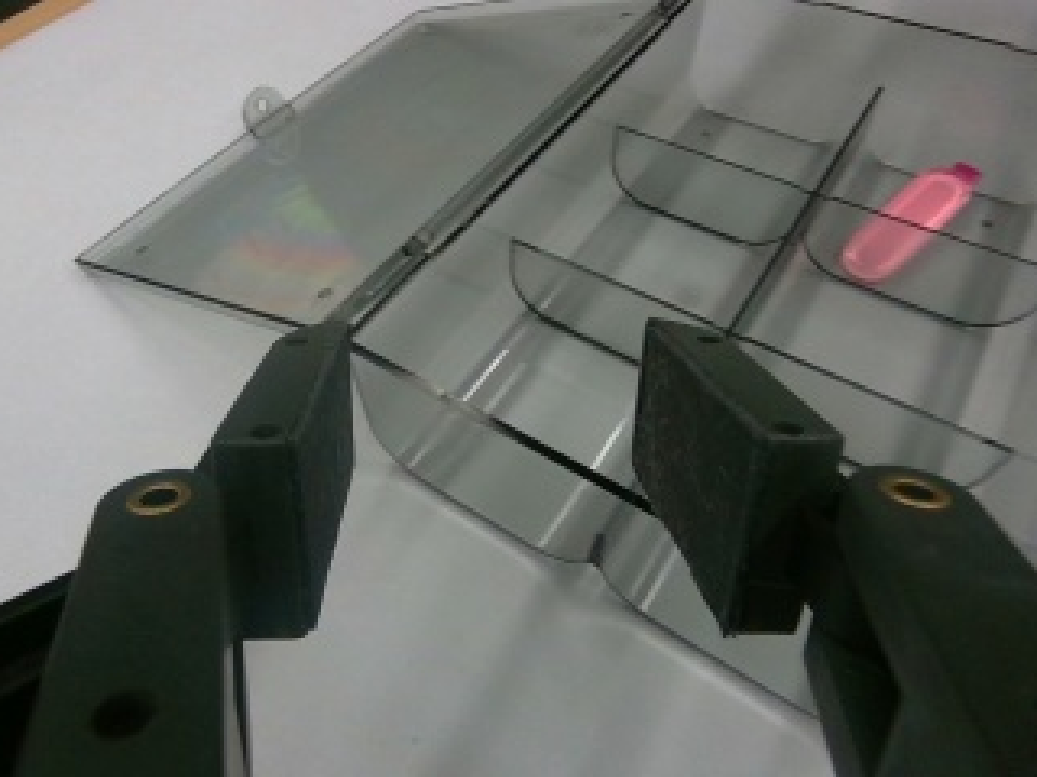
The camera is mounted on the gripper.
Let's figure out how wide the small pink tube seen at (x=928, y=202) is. I'd estimate 15mm.
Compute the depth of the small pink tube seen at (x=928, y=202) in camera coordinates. Its depth is about 203mm.
